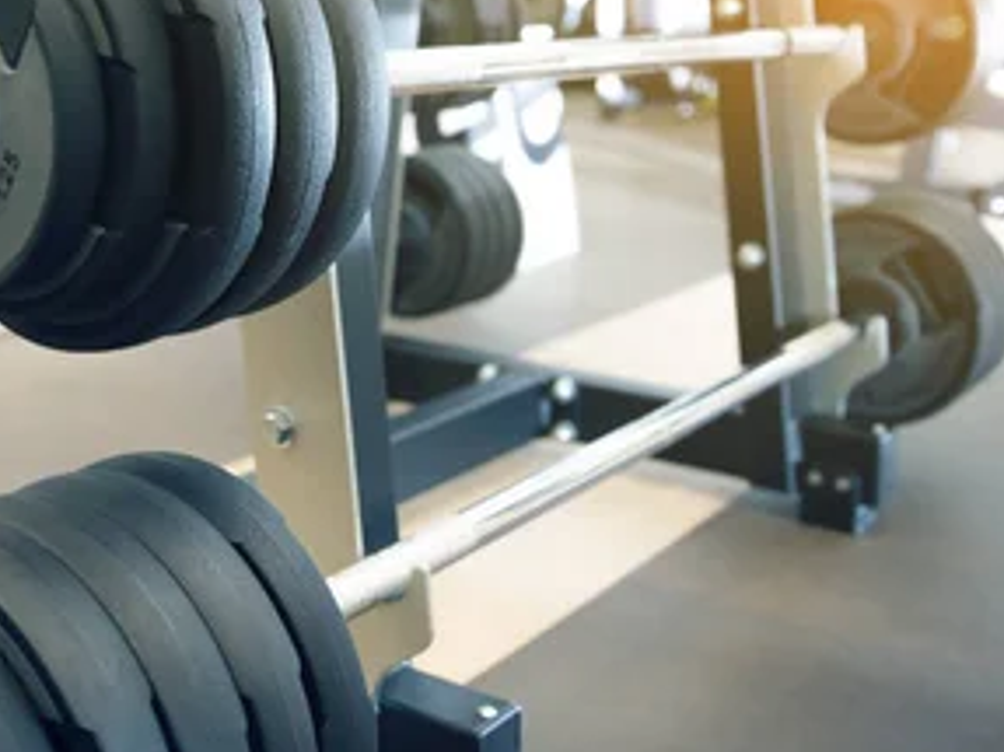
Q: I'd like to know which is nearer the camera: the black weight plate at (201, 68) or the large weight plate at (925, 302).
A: The black weight plate.
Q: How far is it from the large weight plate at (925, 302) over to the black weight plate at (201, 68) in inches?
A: 46.7in.
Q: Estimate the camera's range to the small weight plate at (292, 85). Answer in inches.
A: 42.9in.
